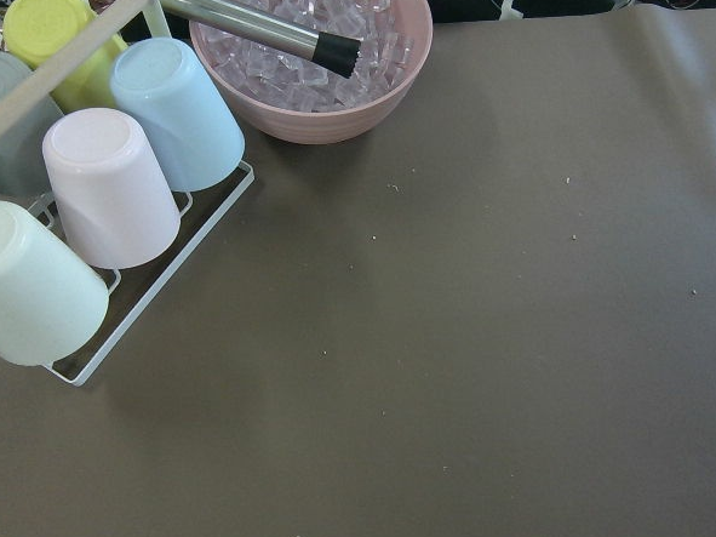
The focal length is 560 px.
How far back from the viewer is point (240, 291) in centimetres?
47.1

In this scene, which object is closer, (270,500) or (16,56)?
(16,56)

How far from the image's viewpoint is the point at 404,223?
50.5cm

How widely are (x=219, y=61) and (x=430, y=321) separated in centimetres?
28.4

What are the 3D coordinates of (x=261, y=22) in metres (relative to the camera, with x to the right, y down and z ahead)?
(-0.076, -0.194, 0.442)

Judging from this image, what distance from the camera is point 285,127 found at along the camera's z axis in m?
0.455

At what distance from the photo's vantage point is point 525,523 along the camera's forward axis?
0.417m

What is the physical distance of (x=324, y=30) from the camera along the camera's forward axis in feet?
1.662

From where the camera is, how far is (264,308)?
46.6cm

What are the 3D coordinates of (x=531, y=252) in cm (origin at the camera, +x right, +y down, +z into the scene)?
(15.4, -1.4, 50.2)

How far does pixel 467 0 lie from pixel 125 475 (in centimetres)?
54.5

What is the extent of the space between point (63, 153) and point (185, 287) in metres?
0.169

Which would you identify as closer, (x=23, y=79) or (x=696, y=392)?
(x=23, y=79)

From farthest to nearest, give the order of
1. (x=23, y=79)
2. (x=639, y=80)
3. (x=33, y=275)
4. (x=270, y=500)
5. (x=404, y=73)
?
1. (x=639, y=80)
2. (x=404, y=73)
3. (x=270, y=500)
4. (x=23, y=79)
5. (x=33, y=275)

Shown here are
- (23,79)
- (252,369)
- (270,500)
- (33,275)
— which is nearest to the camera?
(33,275)

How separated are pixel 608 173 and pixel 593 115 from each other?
6.8 cm

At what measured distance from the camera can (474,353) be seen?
18.26 inches

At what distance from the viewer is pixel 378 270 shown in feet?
1.595

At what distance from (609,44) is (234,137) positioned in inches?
17.17

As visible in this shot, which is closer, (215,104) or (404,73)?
(215,104)

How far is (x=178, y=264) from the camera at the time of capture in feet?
1.555

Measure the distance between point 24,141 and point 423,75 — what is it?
368 mm

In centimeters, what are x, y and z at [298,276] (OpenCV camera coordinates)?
(-5.0, 0.7, 47.9)
